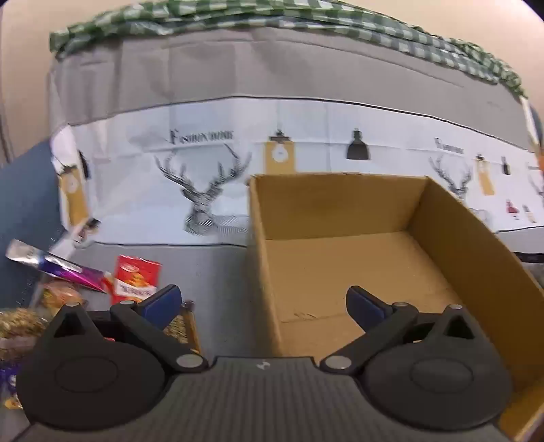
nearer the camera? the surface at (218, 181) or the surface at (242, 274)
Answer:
The surface at (242, 274)
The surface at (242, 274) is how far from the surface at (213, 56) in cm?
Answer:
41.5 cm
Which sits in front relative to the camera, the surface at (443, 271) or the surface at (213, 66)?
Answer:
The surface at (443, 271)
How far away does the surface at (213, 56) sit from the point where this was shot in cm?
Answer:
41.1 cm
